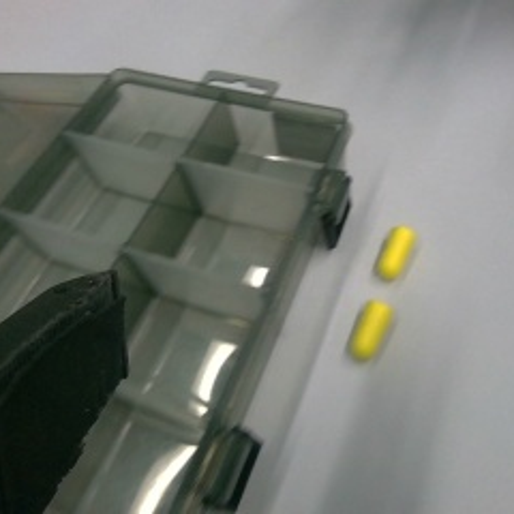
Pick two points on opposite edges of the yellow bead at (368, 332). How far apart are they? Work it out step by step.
True size ≈ 2.6 cm
Endpoints: (356, 358), (383, 302)
Apparent size = √((383 - 356)² + (358 - 302)²) = 62 px
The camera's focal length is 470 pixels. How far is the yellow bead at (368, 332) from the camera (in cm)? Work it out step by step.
Distance = focal length · true size / apparent size = 470 · 2.6 / 62 = 19.7 cm
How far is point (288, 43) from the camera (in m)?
0.315
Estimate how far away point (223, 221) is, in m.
0.238
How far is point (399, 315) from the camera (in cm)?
21.0
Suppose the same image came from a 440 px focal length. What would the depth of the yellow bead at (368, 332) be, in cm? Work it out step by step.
Distance = focal length · true size / apparent size = 440 · 2.6 / 62 = 18.5 cm
